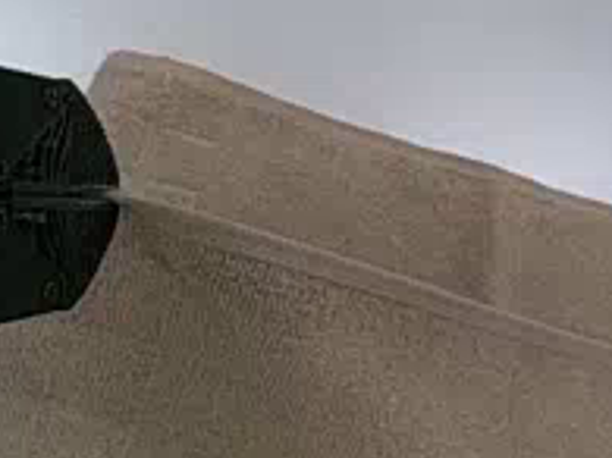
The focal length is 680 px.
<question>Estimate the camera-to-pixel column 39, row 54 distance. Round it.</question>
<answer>Looks like 34 cm.</answer>
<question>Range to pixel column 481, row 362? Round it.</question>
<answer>About 32 cm from the camera.</answer>
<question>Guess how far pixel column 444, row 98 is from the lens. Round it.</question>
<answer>It's roughly 40 cm from the lens.</answer>
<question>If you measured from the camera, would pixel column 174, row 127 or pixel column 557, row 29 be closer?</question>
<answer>pixel column 174, row 127</answer>
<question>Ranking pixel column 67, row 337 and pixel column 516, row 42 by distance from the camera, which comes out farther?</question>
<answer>Pixel column 516, row 42.</answer>
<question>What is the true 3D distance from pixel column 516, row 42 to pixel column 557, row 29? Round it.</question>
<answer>I'd say 4 cm.</answer>
